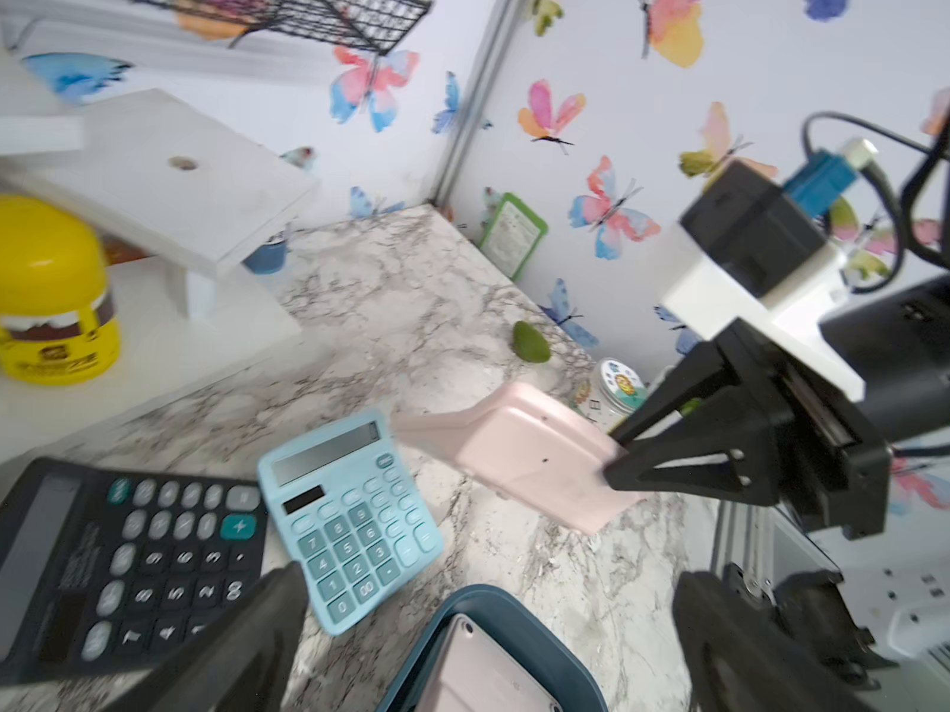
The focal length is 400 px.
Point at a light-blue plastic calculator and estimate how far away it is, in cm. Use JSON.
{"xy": [350, 515], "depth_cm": 34.1}
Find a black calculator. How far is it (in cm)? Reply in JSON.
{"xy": [112, 559], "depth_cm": 25.8}
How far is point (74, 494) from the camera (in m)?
0.264
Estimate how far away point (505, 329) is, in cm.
65.1
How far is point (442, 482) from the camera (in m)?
0.434
